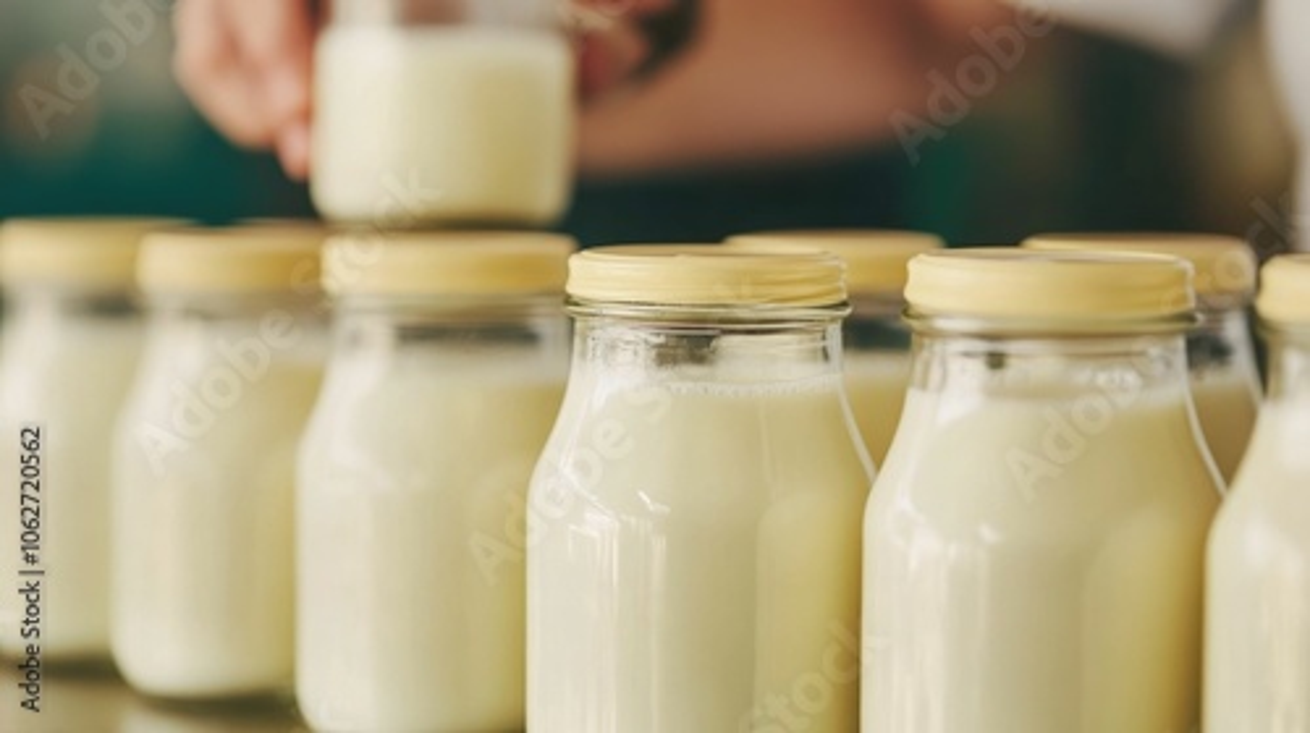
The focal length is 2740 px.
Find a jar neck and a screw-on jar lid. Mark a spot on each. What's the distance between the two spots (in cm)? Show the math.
Jar neck: pixel (1049, 365), depth ~ 54.7 cm
Screw-on jar lid: pixel (1049, 286), depth ~ 53.6 cm
Difference across the image ~ 1.5 cm
Depth difference = 54.7 - 53.6 = 1.1 cm
Total distance = sqrt(difference across the image**2 + depth difference**2) = sqrt(1.5**2 + 1.1**2) = 1.9 cm
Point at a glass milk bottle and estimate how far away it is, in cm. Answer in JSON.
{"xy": [213, 464], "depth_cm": 69.3}
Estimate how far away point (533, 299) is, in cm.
64.7
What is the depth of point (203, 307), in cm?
70.3
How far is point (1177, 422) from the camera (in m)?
0.55
